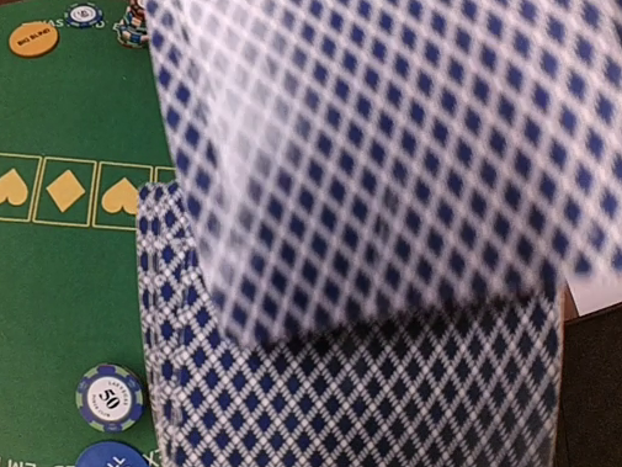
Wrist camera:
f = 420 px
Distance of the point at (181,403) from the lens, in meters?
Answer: 0.058m
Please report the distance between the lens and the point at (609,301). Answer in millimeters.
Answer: 450mm
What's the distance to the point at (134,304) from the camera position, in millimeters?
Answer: 263mm
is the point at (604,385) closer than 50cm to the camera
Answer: Yes
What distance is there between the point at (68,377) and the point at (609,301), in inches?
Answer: 23.1in
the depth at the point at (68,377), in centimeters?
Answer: 22.3cm
